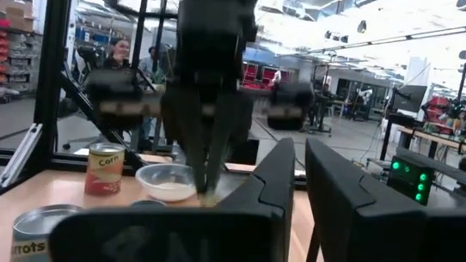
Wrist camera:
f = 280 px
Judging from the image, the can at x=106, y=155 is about 0.107 m long.
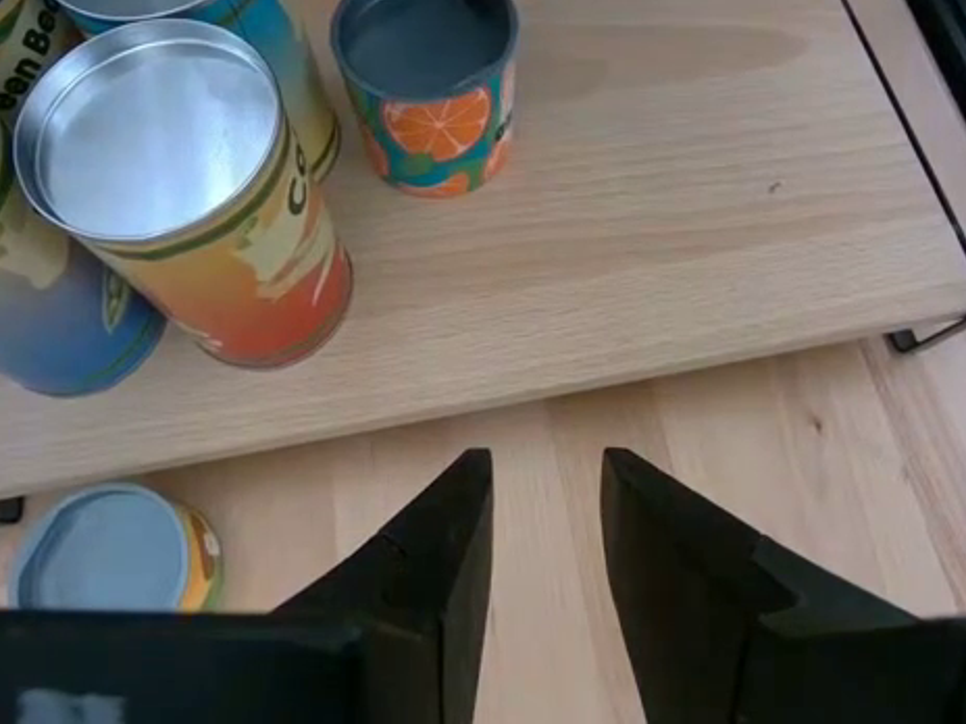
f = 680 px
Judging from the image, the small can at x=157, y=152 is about 0.110 m long.
